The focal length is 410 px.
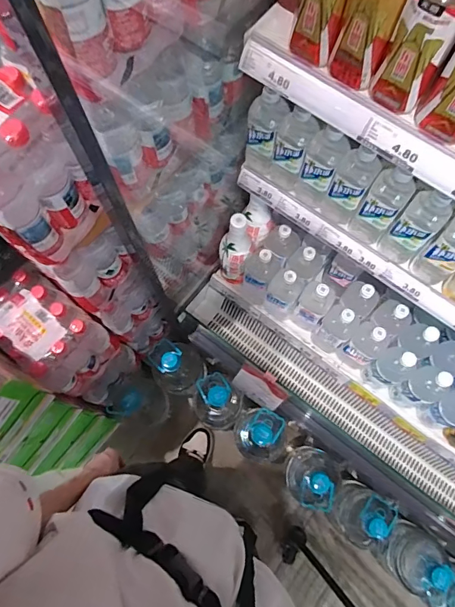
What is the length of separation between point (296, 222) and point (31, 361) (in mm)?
627

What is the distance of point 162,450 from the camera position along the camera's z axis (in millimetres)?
1420

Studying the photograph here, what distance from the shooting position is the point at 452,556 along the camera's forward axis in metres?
1.25

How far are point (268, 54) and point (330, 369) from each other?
0.80 metres

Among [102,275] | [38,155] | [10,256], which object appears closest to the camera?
[38,155]

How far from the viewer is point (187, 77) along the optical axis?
2.077 feet

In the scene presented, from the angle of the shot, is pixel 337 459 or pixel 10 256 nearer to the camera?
pixel 10 256

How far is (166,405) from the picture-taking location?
4.243 feet

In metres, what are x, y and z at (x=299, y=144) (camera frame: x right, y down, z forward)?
(0.128, -0.283, 0.732)

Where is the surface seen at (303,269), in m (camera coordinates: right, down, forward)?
(0.195, -0.088, 1.054)

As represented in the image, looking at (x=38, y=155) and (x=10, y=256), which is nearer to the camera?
(x=38, y=155)

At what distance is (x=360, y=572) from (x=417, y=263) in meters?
1.08

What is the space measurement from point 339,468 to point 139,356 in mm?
753

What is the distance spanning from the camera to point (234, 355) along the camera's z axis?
1290mm

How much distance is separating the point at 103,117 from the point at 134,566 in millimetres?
560

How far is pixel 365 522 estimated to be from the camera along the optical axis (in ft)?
3.60

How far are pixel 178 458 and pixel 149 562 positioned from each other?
0.95 meters

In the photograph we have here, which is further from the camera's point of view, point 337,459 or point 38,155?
point 337,459

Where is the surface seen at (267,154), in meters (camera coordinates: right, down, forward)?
(0.078, -0.289, 0.795)

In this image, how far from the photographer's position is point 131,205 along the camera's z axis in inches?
27.81

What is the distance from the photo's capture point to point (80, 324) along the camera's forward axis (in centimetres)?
87.5

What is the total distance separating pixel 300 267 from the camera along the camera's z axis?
105.3 centimetres

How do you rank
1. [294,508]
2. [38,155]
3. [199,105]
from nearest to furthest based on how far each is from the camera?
[38,155], [199,105], [294,508]
